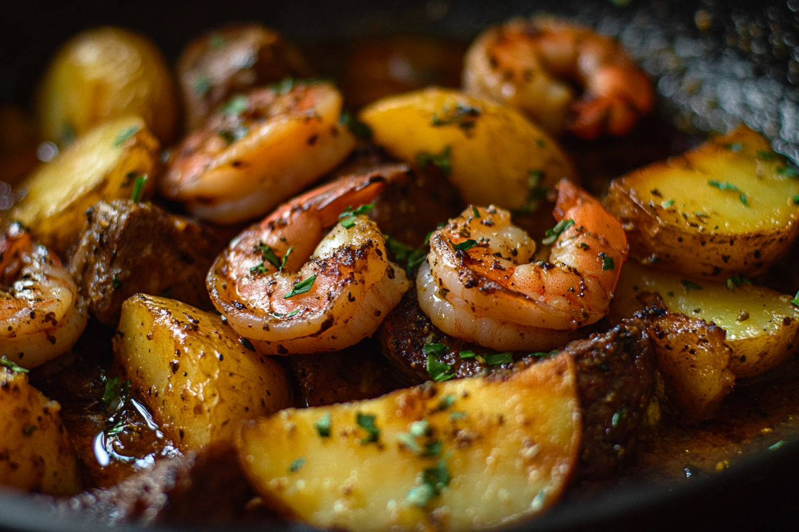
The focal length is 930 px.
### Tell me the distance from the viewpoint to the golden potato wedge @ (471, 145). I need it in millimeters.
238

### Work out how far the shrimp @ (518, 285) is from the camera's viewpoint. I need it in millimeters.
186

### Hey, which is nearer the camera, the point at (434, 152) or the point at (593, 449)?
point at (593, 449)

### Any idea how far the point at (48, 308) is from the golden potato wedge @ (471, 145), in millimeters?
109

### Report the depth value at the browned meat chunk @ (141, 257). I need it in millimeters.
214

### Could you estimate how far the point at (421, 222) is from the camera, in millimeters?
228

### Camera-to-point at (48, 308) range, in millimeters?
200

